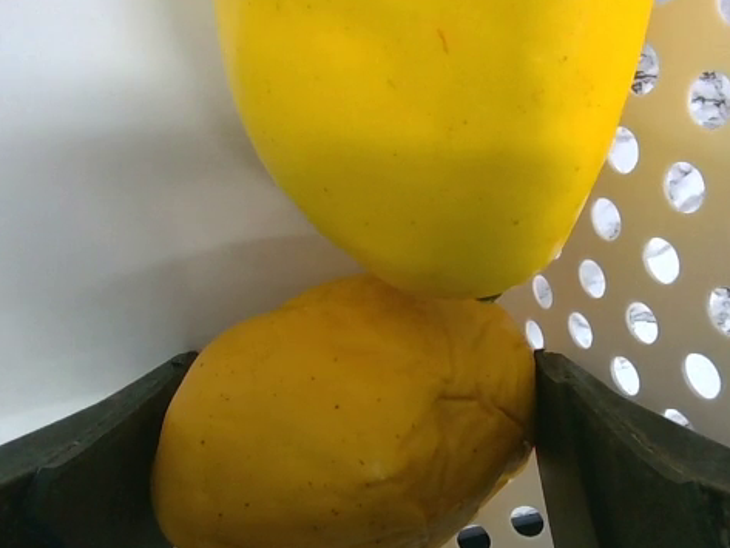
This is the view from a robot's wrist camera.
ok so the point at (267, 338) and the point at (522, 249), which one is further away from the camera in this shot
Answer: point at (267, 338)
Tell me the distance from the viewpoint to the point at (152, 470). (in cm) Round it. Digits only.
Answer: 11
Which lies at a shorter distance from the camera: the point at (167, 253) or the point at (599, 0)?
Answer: point at (599, 0)
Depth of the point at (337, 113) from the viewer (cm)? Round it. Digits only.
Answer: 8
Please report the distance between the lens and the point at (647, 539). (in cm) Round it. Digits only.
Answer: 8
